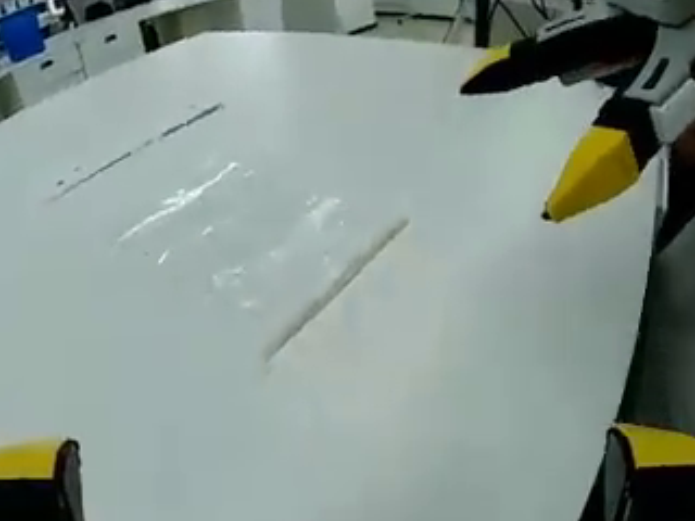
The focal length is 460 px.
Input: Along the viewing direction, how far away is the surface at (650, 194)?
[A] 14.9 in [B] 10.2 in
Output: [A]
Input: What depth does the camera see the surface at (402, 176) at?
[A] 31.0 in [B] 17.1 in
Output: [B]
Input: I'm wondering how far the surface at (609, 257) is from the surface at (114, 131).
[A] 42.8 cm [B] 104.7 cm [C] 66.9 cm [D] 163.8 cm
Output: [C]
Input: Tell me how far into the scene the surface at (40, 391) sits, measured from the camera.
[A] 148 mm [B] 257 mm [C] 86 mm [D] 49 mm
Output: [B]
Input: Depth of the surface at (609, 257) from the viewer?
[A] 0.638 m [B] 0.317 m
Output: [B]
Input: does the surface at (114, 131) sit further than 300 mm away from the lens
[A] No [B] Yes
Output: [B]
